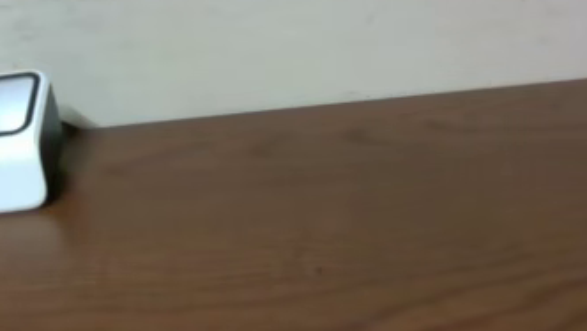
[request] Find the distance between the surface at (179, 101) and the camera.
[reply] About 59.3 centimetres from the camera.
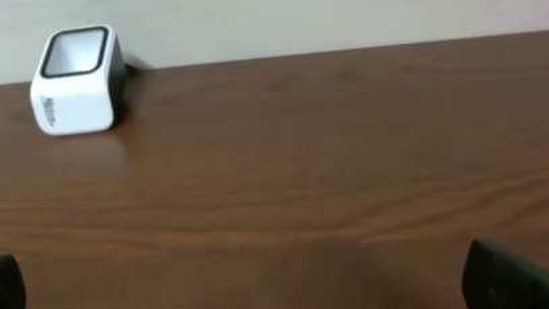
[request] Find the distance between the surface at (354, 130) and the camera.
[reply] About 43.9 centimetres from the camera.
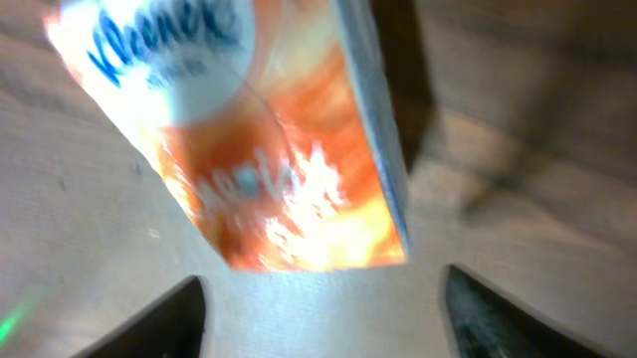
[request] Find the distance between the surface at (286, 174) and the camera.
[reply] About 6.2 centimetres from the camera.
